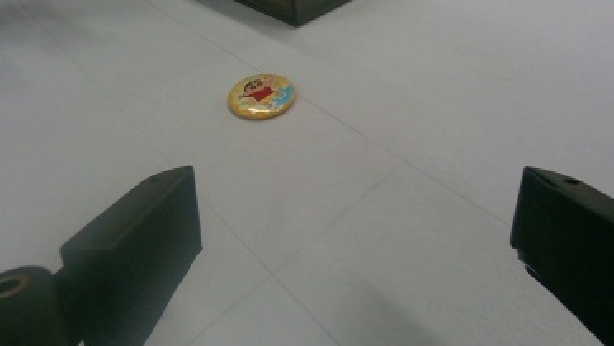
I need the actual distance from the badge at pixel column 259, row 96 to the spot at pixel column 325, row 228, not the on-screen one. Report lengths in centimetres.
10.5
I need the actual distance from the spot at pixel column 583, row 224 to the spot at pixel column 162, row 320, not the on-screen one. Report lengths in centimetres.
14.7
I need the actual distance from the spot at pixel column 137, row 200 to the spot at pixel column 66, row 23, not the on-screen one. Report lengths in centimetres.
35.2
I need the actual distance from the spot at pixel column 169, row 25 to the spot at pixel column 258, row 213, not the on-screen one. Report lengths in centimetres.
23.0
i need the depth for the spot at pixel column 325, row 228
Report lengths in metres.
0.171
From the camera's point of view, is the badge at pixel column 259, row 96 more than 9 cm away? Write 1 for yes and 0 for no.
1
